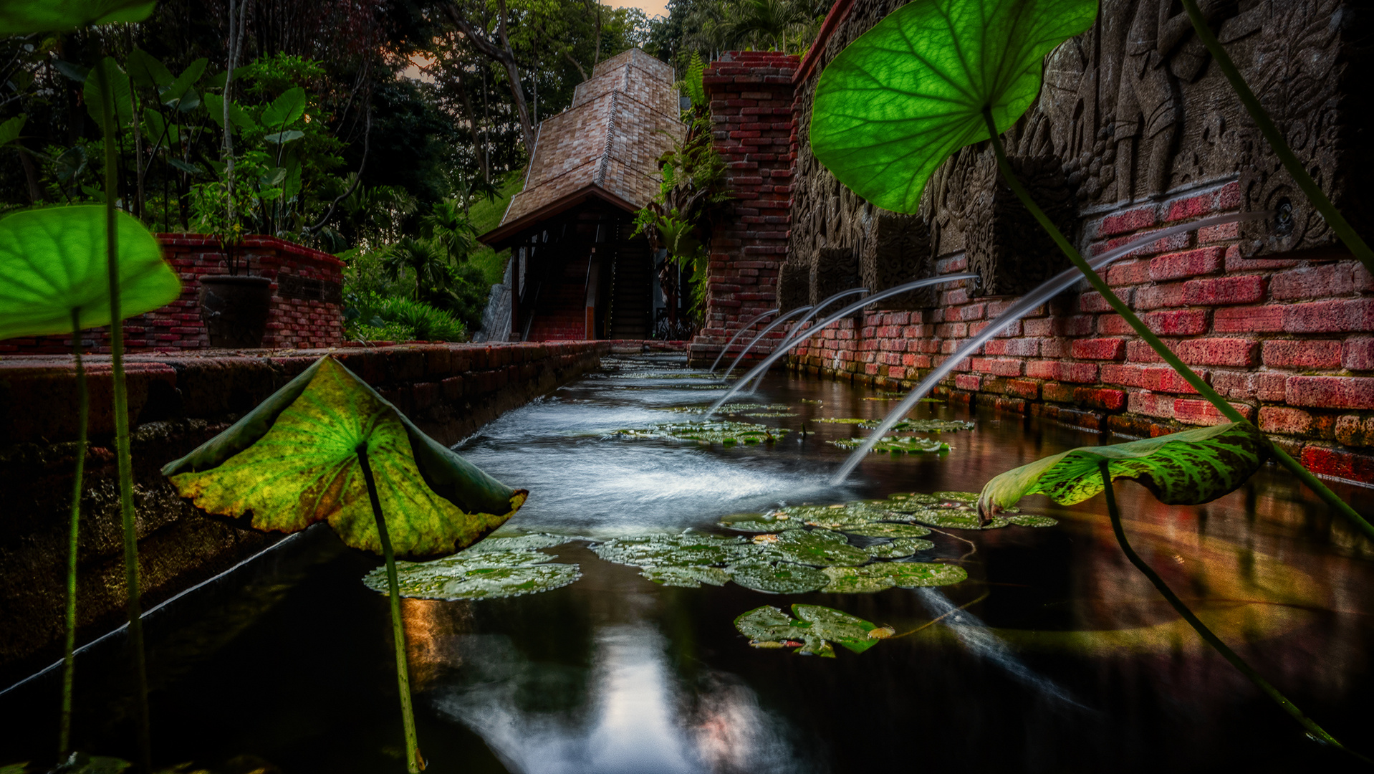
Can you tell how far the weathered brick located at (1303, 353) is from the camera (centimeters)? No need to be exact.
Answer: 168 cm, roughly.
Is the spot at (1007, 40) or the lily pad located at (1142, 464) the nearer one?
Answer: The lily pad located at (1142, 464) is closer to the camera.
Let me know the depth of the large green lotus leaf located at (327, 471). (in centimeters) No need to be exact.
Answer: 73 cm or so.
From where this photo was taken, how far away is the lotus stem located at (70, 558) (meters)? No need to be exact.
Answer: It's roughly 0.69 m from the lens.
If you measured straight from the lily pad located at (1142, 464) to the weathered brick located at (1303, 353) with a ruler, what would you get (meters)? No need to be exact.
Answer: It comes to 1.36 m.
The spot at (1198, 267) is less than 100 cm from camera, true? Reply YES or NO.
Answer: NO
